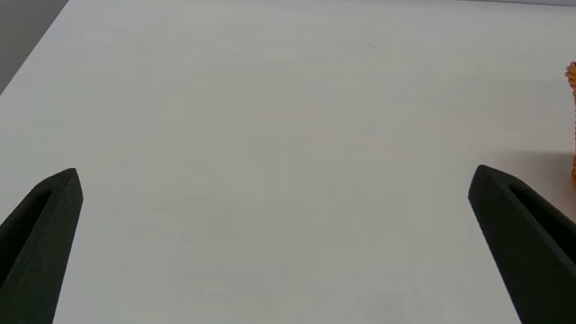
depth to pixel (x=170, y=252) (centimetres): 34.8
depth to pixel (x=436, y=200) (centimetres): 42.0
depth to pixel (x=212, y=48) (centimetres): 58.1
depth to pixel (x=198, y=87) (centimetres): 51.6
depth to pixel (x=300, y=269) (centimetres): 34.9
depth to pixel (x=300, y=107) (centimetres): 50.7
